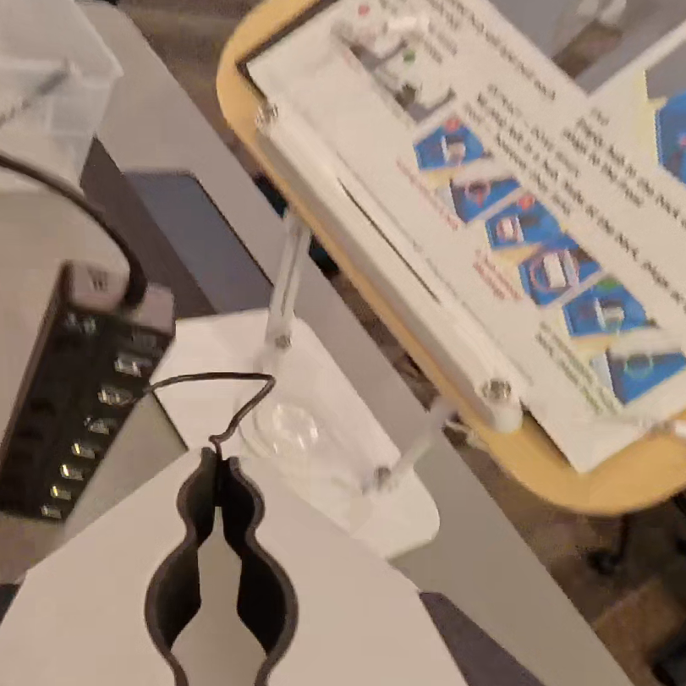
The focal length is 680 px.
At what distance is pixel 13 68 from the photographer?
0.466 m

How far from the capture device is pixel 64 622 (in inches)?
3.02

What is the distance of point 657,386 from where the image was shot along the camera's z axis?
329 millimetres

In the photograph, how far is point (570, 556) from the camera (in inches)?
72.46

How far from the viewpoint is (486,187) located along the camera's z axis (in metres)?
0.378

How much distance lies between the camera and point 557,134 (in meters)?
0.384

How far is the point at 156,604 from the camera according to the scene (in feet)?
0.277

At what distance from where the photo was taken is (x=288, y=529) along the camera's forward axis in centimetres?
10.4
